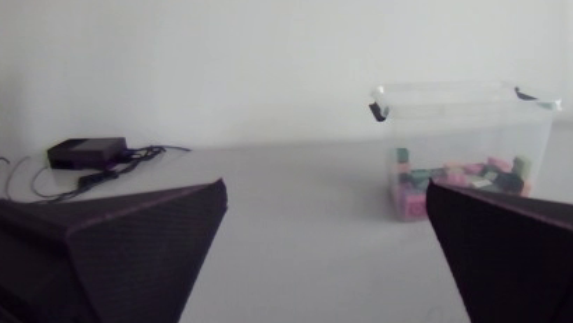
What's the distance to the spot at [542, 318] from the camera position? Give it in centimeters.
~4.7 cm

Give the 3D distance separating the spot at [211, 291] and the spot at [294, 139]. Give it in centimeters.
~53.3 cm

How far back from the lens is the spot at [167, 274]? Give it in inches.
~3.2 in

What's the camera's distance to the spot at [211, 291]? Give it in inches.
~13.8 in

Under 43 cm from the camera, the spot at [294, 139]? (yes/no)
no

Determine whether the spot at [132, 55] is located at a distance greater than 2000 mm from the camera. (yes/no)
no

